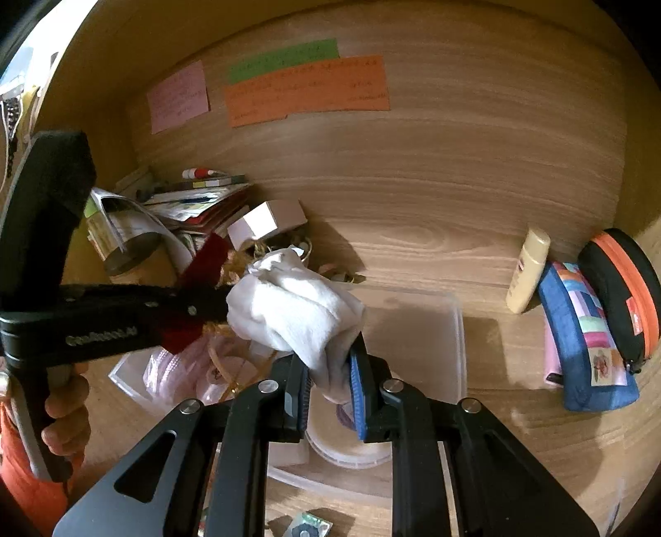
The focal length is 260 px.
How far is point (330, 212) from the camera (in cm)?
31.4
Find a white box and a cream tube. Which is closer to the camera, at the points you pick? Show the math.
White box: pixel (274, 217), depth: about 26.3 cm
Cream tube: pixel (533, 254), depth: about 19.8 cm
Compare the depths: 19.8 < 26.3
Closer: cream tube
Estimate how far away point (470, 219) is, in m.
0.254
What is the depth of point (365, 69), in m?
0.196
